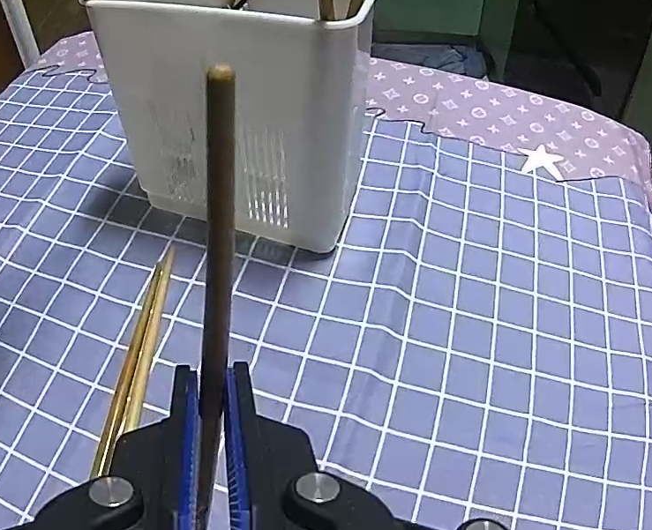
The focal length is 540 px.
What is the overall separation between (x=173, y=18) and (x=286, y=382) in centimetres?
19.0

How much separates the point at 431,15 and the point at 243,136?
169.3 cm

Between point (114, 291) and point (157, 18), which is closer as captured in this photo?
point (157, 18)

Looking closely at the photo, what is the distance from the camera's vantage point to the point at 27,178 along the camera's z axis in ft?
1.215

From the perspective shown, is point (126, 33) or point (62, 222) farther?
point (62, 222)

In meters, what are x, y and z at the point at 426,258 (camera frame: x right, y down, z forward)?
(0.063, -0.004, 0.337)

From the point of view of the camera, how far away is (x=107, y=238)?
0.335 metres

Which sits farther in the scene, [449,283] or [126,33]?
[449,283]

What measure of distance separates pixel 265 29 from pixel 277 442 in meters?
0.180

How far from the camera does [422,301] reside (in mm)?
318

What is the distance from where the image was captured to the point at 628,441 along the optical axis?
26.5cm

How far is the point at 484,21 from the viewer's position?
5.527ft

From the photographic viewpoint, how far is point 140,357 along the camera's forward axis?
0.924ft

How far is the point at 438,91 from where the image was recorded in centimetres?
45.0

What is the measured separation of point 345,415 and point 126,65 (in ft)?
0.699

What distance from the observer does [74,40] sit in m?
0.508

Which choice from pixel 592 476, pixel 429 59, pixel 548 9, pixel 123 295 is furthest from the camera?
pixel 429 59

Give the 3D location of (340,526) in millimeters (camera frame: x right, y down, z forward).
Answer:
(4, 38, 73)

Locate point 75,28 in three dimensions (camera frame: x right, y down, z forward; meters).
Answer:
(-0.714, -0.713, 1.381)

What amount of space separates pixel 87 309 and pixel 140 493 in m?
0.251

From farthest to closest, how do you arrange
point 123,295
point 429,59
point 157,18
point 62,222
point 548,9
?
point 429,59 → point 548,9 → point 62,222 → point 123,295 → point 157,18

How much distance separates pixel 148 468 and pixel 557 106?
0.476 meters

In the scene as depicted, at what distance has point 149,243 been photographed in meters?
0.334
